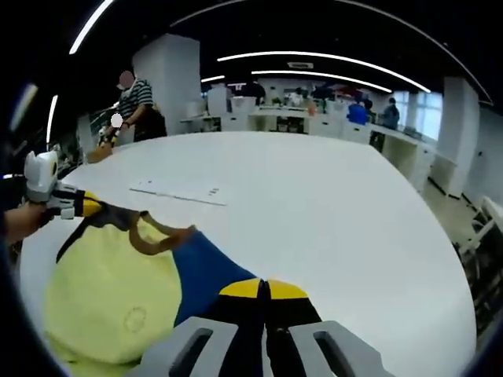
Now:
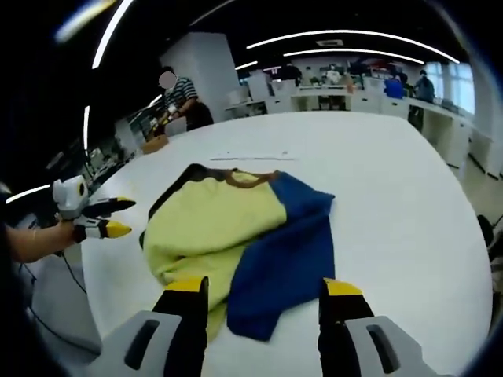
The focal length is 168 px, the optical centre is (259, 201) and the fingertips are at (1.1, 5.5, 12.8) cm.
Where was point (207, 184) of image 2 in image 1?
[107, 233]
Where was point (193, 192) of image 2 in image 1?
[91, 243]
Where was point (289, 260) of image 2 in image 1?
out of view
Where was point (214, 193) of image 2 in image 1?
[113, 250]
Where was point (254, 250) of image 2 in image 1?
out of view
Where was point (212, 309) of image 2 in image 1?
out of view
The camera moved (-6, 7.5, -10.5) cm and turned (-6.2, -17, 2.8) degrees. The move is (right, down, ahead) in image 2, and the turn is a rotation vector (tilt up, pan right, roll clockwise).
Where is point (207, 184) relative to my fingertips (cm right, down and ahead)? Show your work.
In image 1: (107, 233)
Lens distortion: too large to triangulate
Estimated depth ≈ 34.7 cm
Right of the camera ≈ -11.3 cm
Down from the camera ≈ -3.8 cm
Offset = (right, down, depth) - fingertips = (-11.3, -3.8, 34.7) - (1.1, 5.5, 12.8) = (-12.4, -9.3, 21.9) cm
Between the fingers? no
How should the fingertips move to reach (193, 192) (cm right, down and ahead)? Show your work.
In image 1: (91, 243)
Lens distortion: too large to triangulate
Estimated depth ≈ 32.8 cm
Right of the camera ≈ -13.6 cm
Down from the camera ≈ -2.0 cm
Offset = (right, down, depth) - fingertips = (-13.6, -2.0, 32.8) - (1.1, 5.5, 12.8) = (-14.7, -7.5, 20.0) cm
Between the fingers? no
